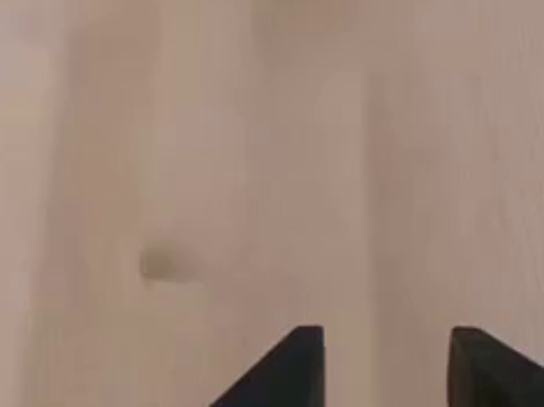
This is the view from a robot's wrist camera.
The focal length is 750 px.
<question>What's the z-distance of the spot at (461, 248) from the camera in mm? Roughly is fine. Say it as you would aloud.</question>
<answer>two hundred ninety-nine millimetres</answer>
<question>Range to the spot at (204, 387) in mm? Roughly is fine. Say it as you would aloud.</question>
<answer>two hundred ninety millimetres</answer>
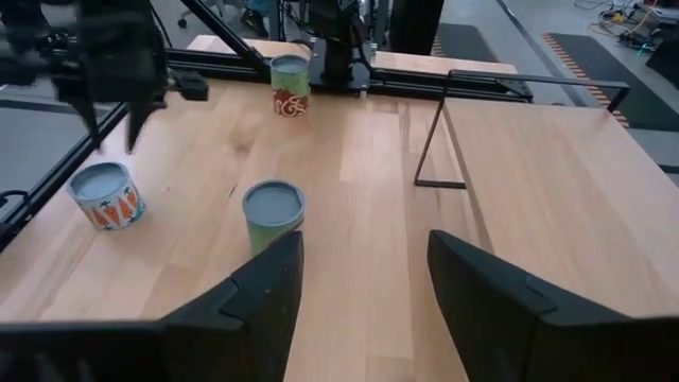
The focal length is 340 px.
<question>What's the z-distance of the spot at (257, 136) from the camera in mm? Roughly is fine. Say it as you would aloud.</question>
<answer>five hundred sixty-one millimetres</answer>
<question>Range to the spot at (605, 113) in mm? Roughly is fine. Say it as you would aloud.</question>
<answer>three hundred ninety-eight millimetres</answer>
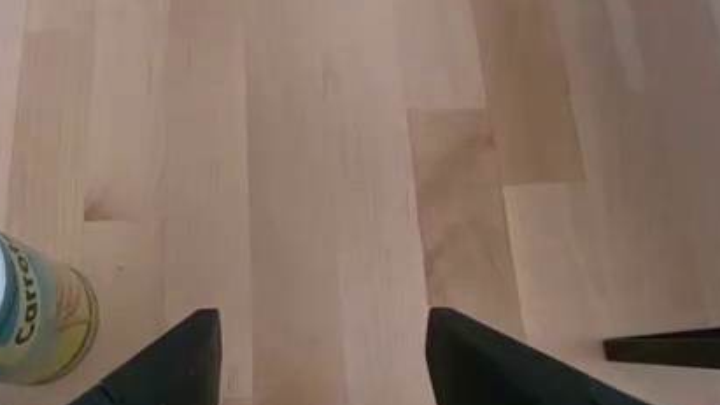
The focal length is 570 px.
<question>What's the z-distance of the spot at (142, 32) from the camera in mm? Roughly is fine. Say it as you would aloud.</question>
<answer>three hundred forty-five millimetres</answer>
<question>Range to the spot at (431, 118) in mm? Roughly is fine. Say it as you would aloud.</question>
<answer>three hundred forty millimetres</answer>
